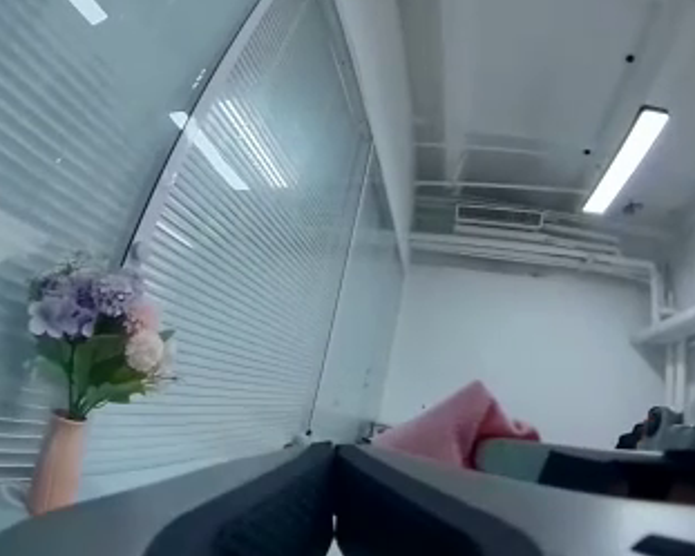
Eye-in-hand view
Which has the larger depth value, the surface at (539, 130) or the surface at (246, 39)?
surface at (539, 130)
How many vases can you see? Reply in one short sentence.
I can see one vase.
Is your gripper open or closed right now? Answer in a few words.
Closed, or very nearly so.
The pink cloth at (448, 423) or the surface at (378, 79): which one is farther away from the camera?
surface at (378, 79)
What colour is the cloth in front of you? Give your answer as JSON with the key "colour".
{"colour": "pink"}
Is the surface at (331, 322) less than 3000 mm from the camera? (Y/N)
Y.
